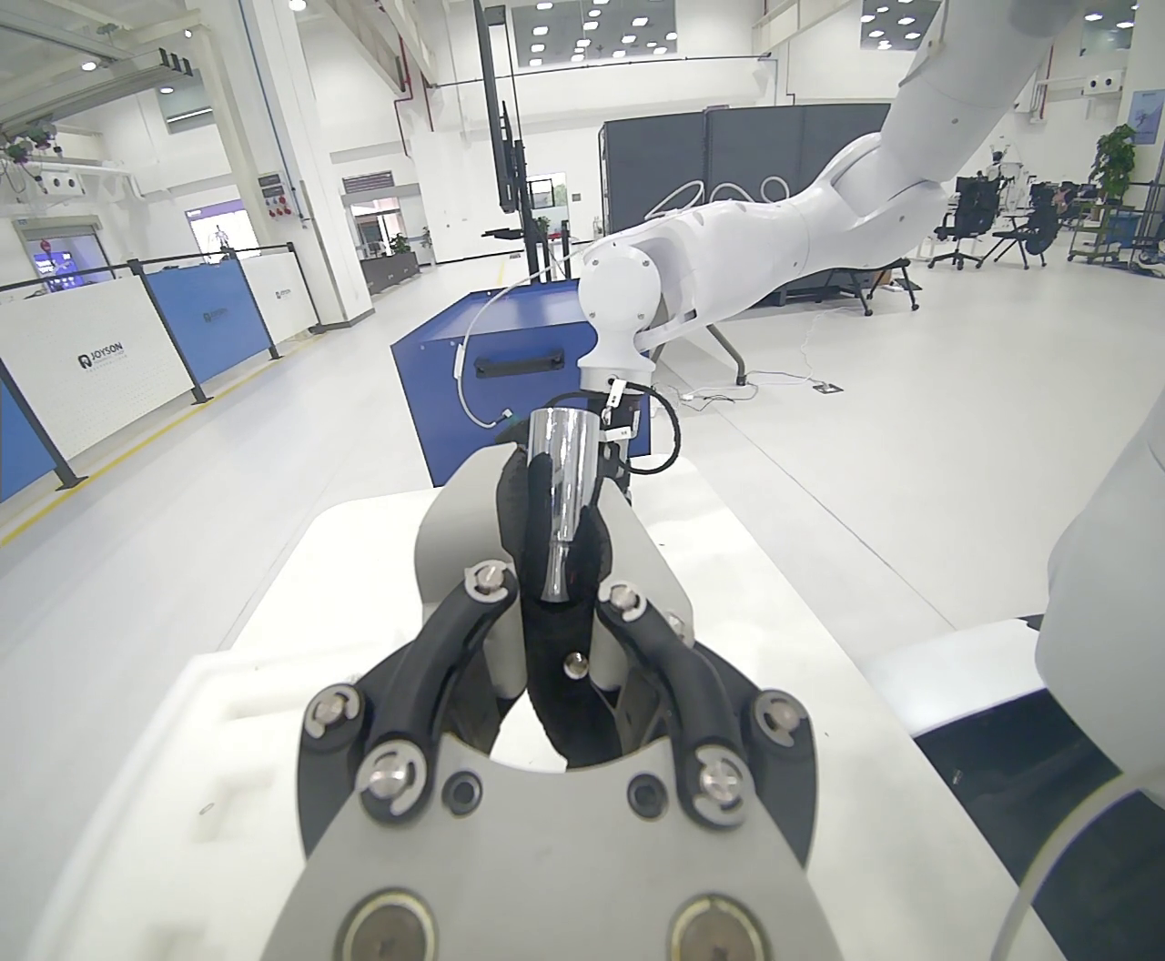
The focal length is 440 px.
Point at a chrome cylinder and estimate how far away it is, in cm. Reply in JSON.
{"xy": [565, 473], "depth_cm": 12.3}
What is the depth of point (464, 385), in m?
0.704
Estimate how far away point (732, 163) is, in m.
3.440
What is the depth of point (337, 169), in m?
5.869
